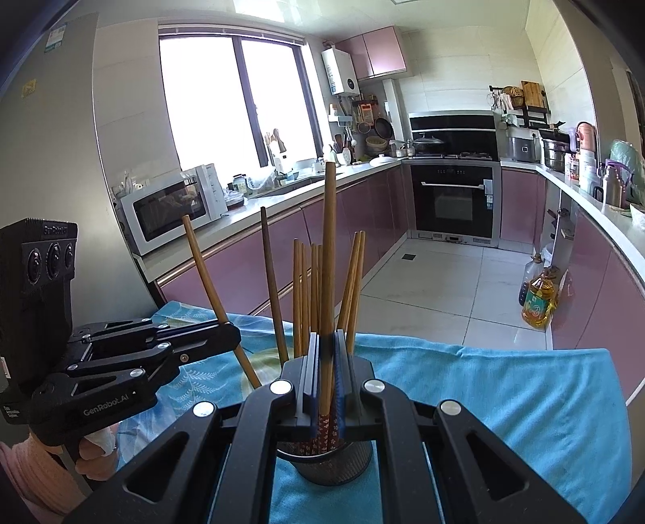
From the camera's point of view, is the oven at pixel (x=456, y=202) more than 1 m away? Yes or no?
yes
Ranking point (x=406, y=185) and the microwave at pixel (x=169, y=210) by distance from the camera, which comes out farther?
Point (x=406, y=185), by depth.
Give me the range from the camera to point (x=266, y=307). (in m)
The camera is 1.05 m from point (x=266, y=307).
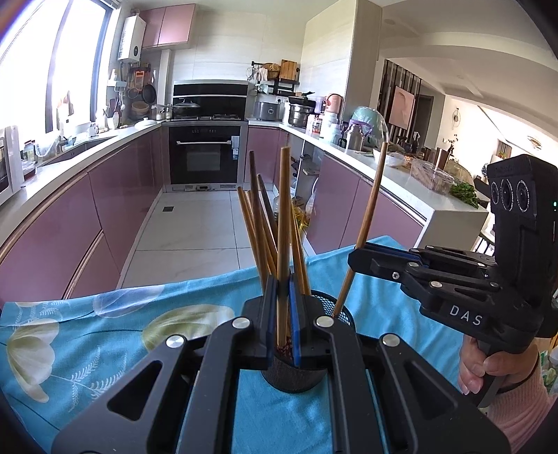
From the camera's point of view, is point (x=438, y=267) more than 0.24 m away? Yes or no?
no
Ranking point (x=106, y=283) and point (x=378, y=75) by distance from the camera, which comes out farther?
Point (x=378, y=75), by depth.
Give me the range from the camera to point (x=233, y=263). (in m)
The camera is 1.42 m from point (x=233, y=263).
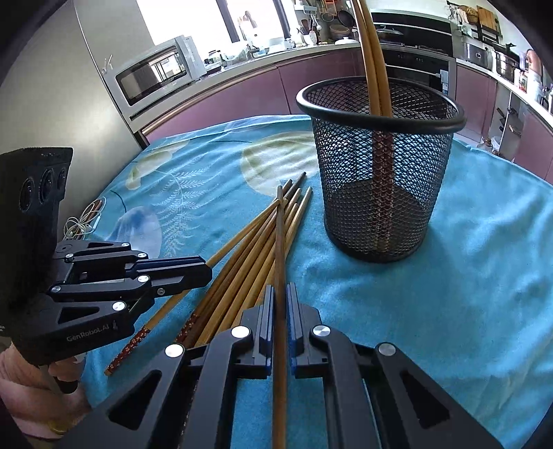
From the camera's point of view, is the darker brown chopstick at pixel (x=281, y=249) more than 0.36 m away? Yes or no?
no
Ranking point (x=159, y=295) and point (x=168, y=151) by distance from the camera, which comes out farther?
Point (x=168, y=151), by depth.
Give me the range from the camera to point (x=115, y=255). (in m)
The camera is 0.12 m from point (x=115, y=255).
